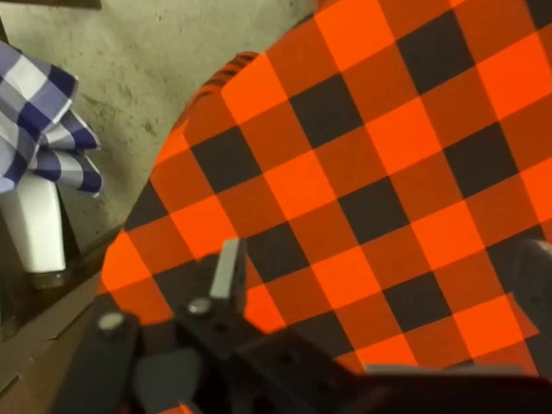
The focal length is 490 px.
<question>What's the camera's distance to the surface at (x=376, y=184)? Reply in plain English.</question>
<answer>The surface at (x=376, y=184) lies at roughly 34.6 centimetres from the camera.</answer>
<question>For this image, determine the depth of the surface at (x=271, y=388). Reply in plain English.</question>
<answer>The distance between the lens and the surface at (x=271, y=388) is 8.7 centimetres.</answer>
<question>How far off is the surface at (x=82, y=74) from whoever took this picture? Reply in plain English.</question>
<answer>From the viewpoint of this photo, the surface at (x=82, y=74) is 117.6 centimetres away.</answer>
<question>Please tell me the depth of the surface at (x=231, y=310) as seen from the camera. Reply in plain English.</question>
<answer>From where the picture was taken, the surface at (x=231, y=310) is about 11.6 centimetres away.</answer>
